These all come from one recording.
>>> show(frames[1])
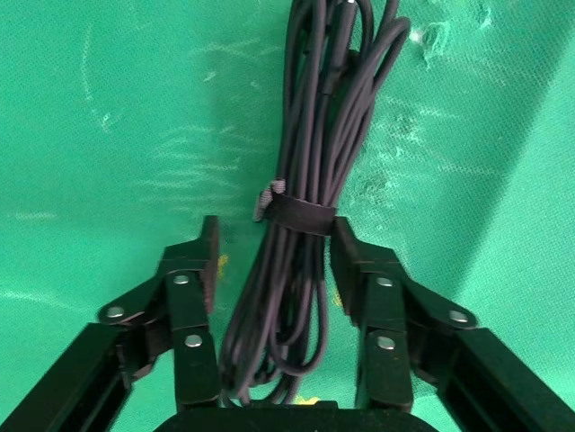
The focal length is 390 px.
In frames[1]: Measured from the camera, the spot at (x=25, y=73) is 6.2 inches away.
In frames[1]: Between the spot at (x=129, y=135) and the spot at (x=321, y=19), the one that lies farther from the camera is the spot at (x=129, y=135).
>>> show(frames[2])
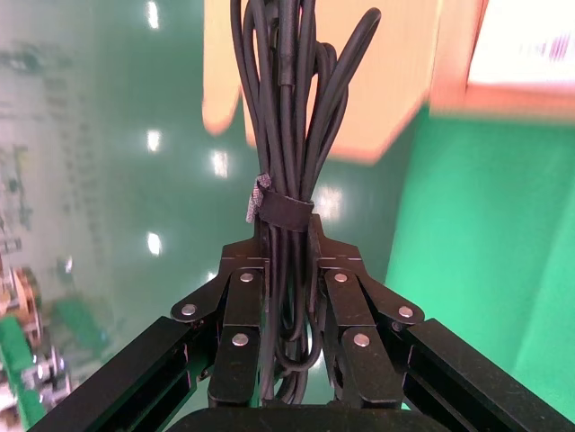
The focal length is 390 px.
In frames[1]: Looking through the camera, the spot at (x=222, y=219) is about 7.0 inches away.
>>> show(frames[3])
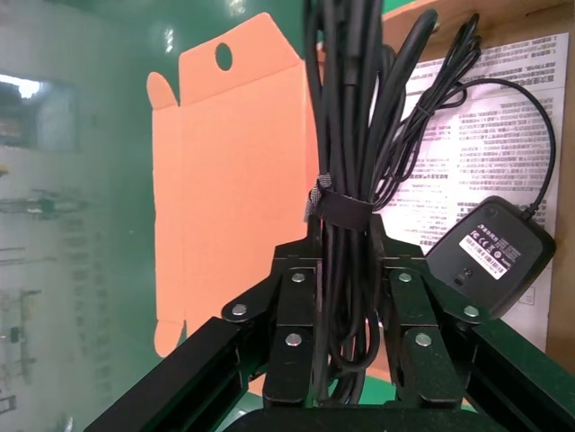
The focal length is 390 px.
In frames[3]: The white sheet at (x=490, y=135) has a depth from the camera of 9.0 inches.
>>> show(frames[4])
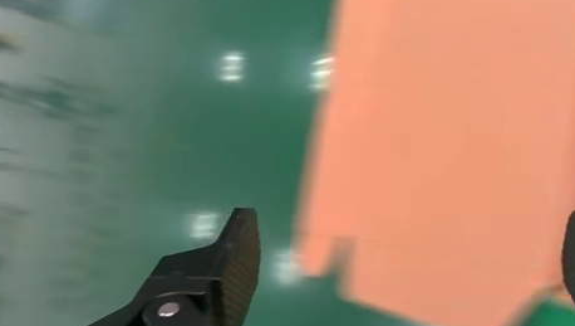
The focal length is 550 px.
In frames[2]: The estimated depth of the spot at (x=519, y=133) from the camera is 10.4 inches.
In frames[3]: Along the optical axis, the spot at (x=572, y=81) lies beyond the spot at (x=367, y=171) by 2.2 inches.
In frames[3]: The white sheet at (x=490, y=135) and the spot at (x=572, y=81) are 1.9 inches apart.
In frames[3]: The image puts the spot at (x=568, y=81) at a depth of 7.8 inches.
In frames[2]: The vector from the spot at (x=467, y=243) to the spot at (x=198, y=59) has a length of 14.2 inches.
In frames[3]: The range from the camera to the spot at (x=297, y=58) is 13.4 inches.
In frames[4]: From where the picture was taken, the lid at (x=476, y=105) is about 15.5 inches away.
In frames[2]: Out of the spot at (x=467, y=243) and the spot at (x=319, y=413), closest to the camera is the spot at (x=319, y=413).
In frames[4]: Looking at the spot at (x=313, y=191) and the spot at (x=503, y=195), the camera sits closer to the spot at (x=503, y=195).
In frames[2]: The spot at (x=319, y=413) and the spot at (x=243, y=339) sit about 1.2 inches from each other.
